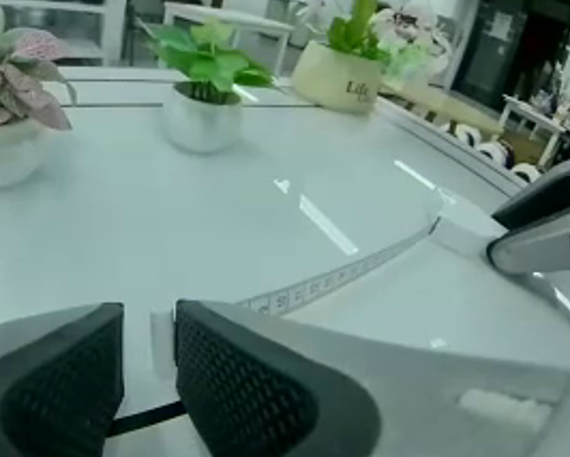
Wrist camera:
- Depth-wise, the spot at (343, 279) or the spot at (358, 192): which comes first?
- the spot at (343, 279)
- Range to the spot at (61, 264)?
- 0.122 m
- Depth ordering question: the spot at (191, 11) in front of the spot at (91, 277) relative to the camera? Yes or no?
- no
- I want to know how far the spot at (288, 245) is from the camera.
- 0.197 m
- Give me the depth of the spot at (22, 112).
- 0.103 m
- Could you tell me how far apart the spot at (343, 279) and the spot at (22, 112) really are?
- 0.185 m
